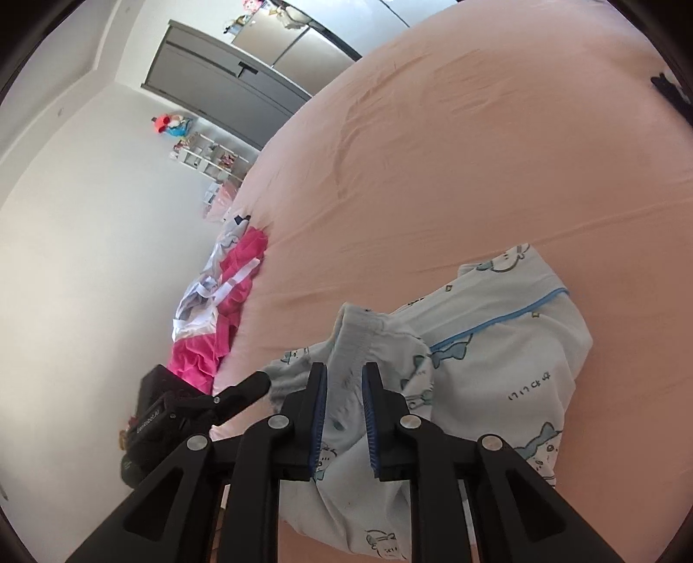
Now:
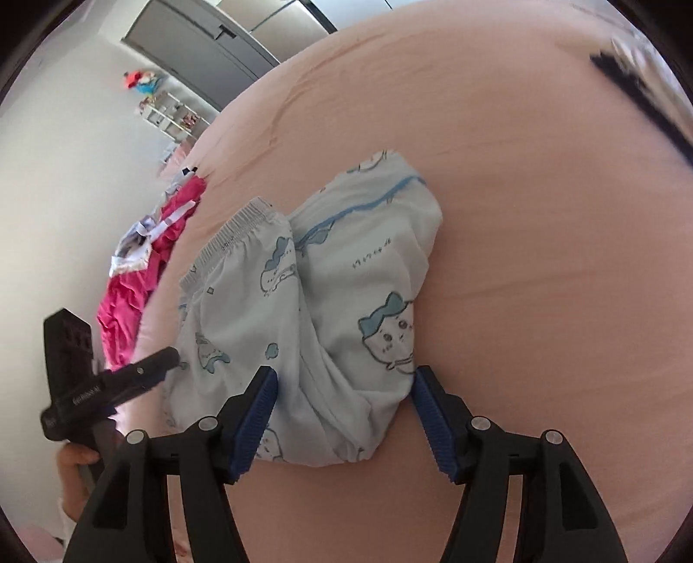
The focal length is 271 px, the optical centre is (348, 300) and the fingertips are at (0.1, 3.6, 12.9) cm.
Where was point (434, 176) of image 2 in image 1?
[569, 269]
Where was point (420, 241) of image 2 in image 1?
[572, 369]
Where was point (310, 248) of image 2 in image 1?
[449, 364]
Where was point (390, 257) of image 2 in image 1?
[547, 391]
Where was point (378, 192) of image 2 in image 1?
[521, 301]
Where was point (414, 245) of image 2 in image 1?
[567, 373]
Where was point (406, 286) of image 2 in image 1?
[559, 418]
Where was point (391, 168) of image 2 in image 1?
[532, 273]
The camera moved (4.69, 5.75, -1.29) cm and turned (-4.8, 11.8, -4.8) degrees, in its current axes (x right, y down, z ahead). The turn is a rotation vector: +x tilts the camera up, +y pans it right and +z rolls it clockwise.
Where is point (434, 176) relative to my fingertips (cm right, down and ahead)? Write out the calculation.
Same point in image 1: (569, 269)
Lens distortion: too large to triangulate
Depth by eye ≈ 14.9 cm
Right of the camera ≈ 5.3 cm
Down from the camera ≈ -7.7 cm
From the fingertips = (right, down, depth) − fingertips = (5.3, -7.7, 14.9) − (0.1, 3.6, 12.9) = (5.2, -11.3, 2.0) cm
Would closing now pinch that exact spot? no
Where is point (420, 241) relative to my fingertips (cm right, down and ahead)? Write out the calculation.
Same point in image 1: (572, 369)
Lens distortion: too large to triangulate
Depth by eye ≈ 12.1 cm
Right of the camera ≈ 3.4 cm
Down from the camera ≈ -2.8 cm
From the fingertips = (right, down, depth) − fingertips = (3.4, -2.8, 12.1) − (0.1, 3.6, 12.9) = (3.3, -6.4, -0.8) cm
Would closing now pinch that exact spot? no
